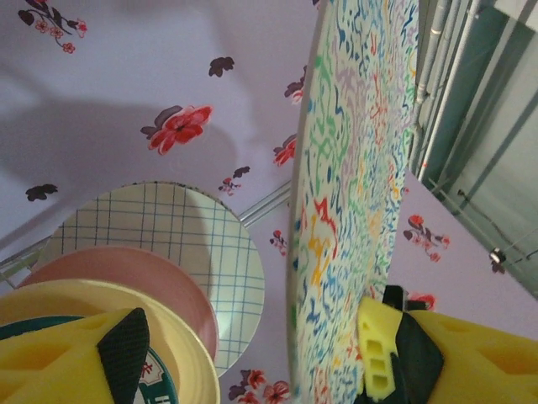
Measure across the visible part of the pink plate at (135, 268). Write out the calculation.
Actual span ~ 15.2 cm
Edge pixels: (57, 259), (215, 318)
Apparent span = sqrt((215 - 57)**2 + (318 - 259)**2) = 169 px
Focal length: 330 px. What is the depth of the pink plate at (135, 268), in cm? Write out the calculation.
Distance = focal length * actual span / apparent span = 330 * 15.2 / 169 = 29.7 cm
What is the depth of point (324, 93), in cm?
9.6
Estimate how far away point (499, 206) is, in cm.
374.4
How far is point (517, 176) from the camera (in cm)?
326.2
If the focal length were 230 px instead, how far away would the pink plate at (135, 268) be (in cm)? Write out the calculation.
Distance = focal length * actual span / apparent span = 230 * 15.2 / 169 = 20.7 cm
